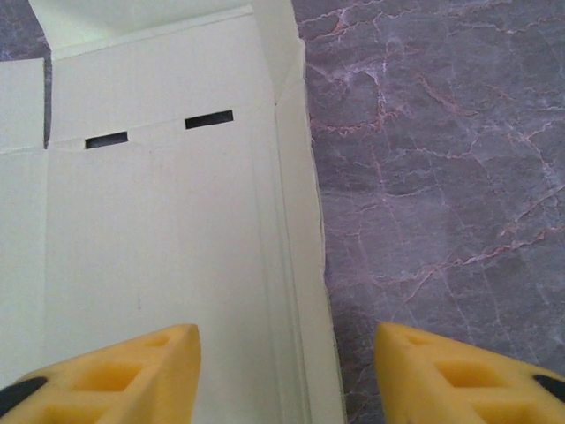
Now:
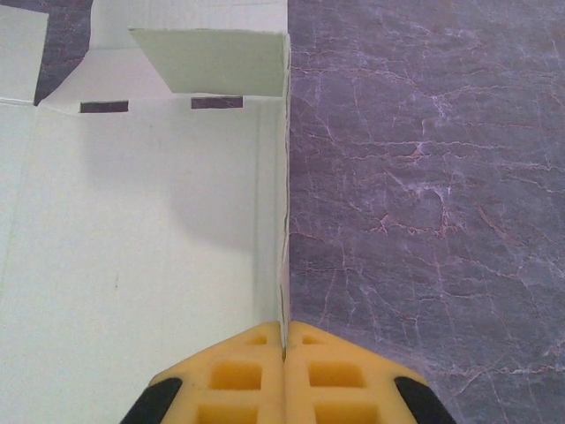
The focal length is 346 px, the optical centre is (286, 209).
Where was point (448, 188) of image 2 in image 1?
[383, 64]
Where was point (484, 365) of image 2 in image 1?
[435, 263]
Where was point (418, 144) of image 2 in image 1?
[341, 12]
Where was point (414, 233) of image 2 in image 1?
[347, 134]
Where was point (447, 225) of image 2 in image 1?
[384, 113]
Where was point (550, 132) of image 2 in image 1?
out of view
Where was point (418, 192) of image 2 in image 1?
[347, 79]
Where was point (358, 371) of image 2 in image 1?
on the gripper
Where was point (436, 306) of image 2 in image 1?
[379, 213]
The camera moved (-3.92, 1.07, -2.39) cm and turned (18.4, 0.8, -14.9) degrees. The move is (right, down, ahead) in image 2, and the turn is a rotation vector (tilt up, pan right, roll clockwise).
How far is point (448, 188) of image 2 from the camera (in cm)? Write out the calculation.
Match in image 1: (383, 64)
Lens distortion: small
Without the rotation = (383, 64) rotated by (-18.4, -0.8, 14.9) degrees = (390, 208)
Parallax in x = 390 - 448 = -58 px
Pixels from centre = 390 - 286 = 104 px
Depth = (focal length * move right - pixels from centre * move ahead) / parallax = (346 * (-3.92) - 104 * (-2.39)) / (-58) = (-1356.32 - (-248.56)) / (-58) = -1107.76 / (-58) = 19.1 cm
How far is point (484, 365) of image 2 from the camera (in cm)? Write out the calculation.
Match in image 1: (435, 263)
Lens distortion: small
Without the rotation = (435, 263) rotated by (-18.4, -0.8, 14.9) degrees = (412, 428)
Parallax in x = 412 - 484 = -72 px
Pixels from centre = 412 - 286 = 126 px
Depth = (focal length * move right - pixels from centre * move ahead) / parallax = (346 * (-3.92) - 126 * (-2.39)) / (-72) = (-1356.32 - (-301.14)) / (-72) = -1055.18 / (-72) = 14.7 cm
